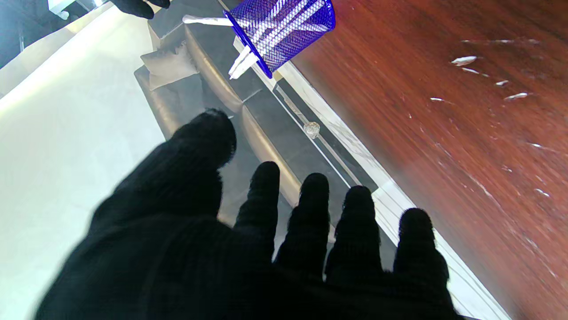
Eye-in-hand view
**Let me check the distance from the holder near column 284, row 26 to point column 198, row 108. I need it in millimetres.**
roughly 523 mm

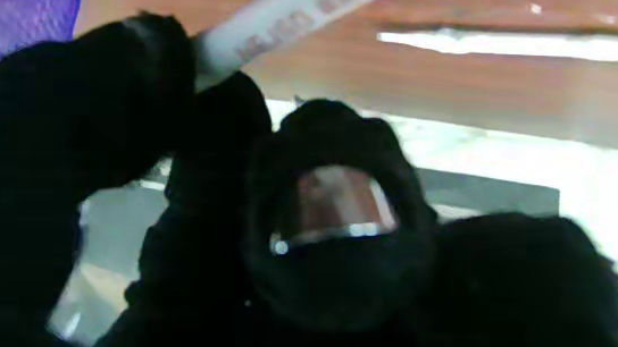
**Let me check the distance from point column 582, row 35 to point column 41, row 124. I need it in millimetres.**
roughly 170 mm

